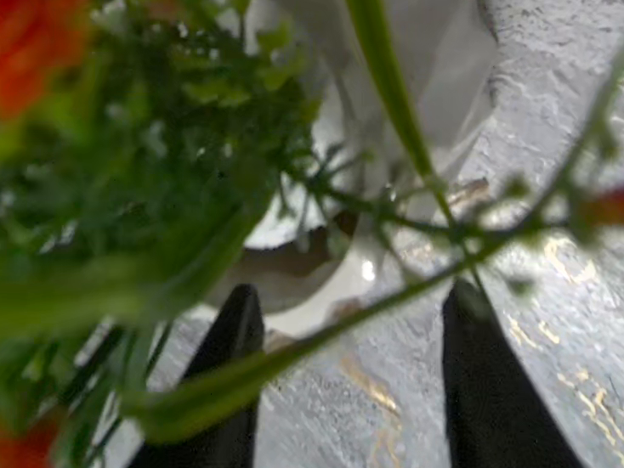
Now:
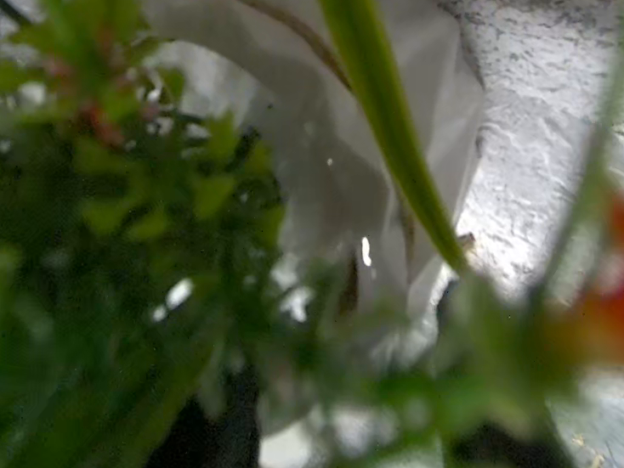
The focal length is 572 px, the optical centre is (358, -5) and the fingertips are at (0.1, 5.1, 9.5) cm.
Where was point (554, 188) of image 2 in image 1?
[562, 135]
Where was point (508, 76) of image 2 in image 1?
[520, 32]
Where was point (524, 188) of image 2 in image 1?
[534, 136]
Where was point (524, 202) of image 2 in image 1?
[534, 149]
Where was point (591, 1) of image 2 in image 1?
out of view
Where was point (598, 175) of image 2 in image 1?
[601, 121]
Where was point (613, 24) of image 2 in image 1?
out of view
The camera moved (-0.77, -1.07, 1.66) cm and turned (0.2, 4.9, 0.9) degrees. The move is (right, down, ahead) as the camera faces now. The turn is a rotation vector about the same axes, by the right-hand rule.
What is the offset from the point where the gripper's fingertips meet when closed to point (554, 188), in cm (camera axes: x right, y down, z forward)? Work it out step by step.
In image 1: (562, 135)
Lens distortion: small
With the camera's turn undone = (562, 135) rotated by (-0.2, -4.9, -0.9) degrees = (511, 131)
Parallax in y = 131 - 188 = -57 px
Pixels from centre = 131 - (-5) = 136 px
Depth = (focal length * move down - pixels from centre * move ahead) / parallax = (572 * (-1.07) - 136 * 1.66) / (-57) = (-612.04 - 225.76) / (-57) = -837.8 / (-57) = 14.7 cm
Right of the camera: about 5.1 cm
Down from the camera: about 4.6 cm
From the fingertips = (right, down, depth) - fingertips = (5.1, 4.6, 14.7) - (0.1, 5.1, 9.5) = (5.0, -0.5, 5.2) cm
Between the fingers? no
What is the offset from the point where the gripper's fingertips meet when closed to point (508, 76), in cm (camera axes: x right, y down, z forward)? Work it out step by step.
In image 1: (520, 32)
Lens distortion: small
With the camera's turn undone = (520, 32) rotated by (-0.2, -4.9, -0.9) degrees = (469, 31)
Parallax in y = 31 - 76 = -45 px
Pixels from centre = 31 - (-5) = 36 px
Depth = (focal length * move down - pixels from centre * move ahead) / parallax = (572 * (-1.07) - 36 * 1.66) / (-45) = (-612.04 - 59.76) / (-45) = -671.8 / (-45) = 14.9 cm
Right of the camera = (x - centre x) * depth / focal length = (508 - 358) * 14.9 / 572 = 3.9 cm
Down from the camera = (y - centre y) * depth / focal length = (76 - (-5)) * 14.9 / 572 = 2.1 cm
From the fingertips = (right, down, depth) - fingertips = (3.9, 2.1, 14.9) - (0.1, 5.1, 9.5) = (3.8, -3.0, 5.4) cm
Between the fingers? no
